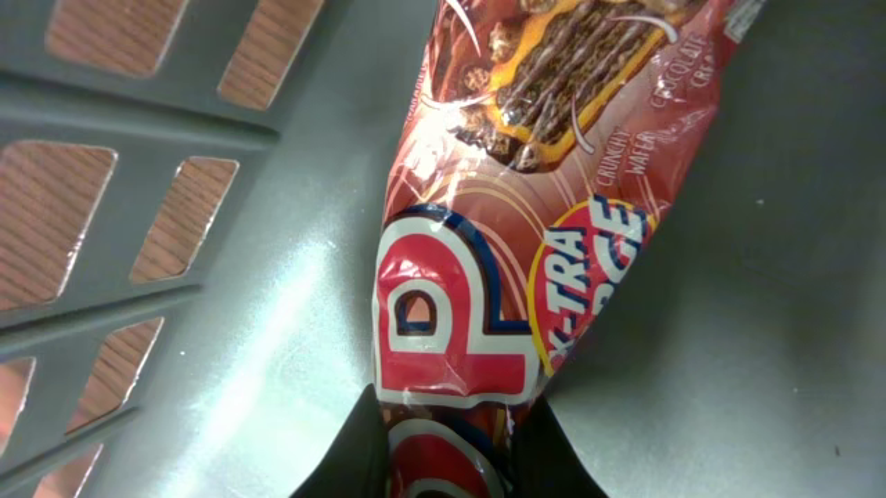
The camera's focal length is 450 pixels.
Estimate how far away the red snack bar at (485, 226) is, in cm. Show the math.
Real size ~ 3.7 cm
Opposite edges: (386, 198), (627, 267)
Size in pixels = sqrt((627 - 386)**2 + (267 - 198)**2) = 251 px
Distance = focal length * real size / size in pixels = 450 * 3.7 / 251 = 6.6 cm
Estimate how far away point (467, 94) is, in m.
0.064
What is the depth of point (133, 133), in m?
0.061
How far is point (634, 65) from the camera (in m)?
0.060
